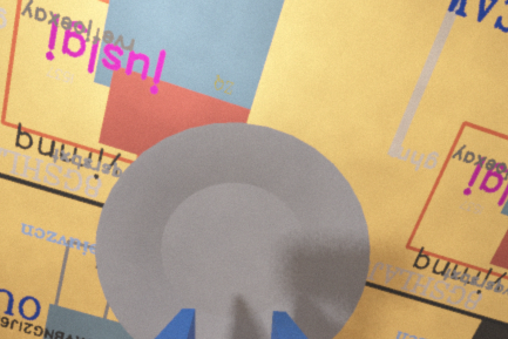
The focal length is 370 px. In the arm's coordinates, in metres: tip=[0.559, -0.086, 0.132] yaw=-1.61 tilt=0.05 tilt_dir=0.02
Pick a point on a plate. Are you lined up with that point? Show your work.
Plate: at (232, 243)
Where the gripper would land: (236, 249)
Offset right in the picture ~ -0.002 m
Offset up in the picture ~ 0.004 m
Picture right, in the arm's axes = (cos(yaw), sin(yaw)) = (cos(-1.61), sin(-1.61)) = (-0.039, -0.999)
Picture up, in the arm's axes = (-sin(yaw), cos(yaw)) = (0.999, -0.039)
Move = offset right * picture right + offset up * picture up = -0.002 * (-0.039, -0.999) + 0.004 * (0.999, -0.039) = (0.004, 0.002) m
Goal = tip + move = (0.559, -0.086) + (0.004, 0.002) = (0.563, -0.084) m
Length of the move = sqrt(0.004**2 + 0.002**2) = 0.004 m
Lined up (within 0.02 m)? 0.004 < 0.02, so yes
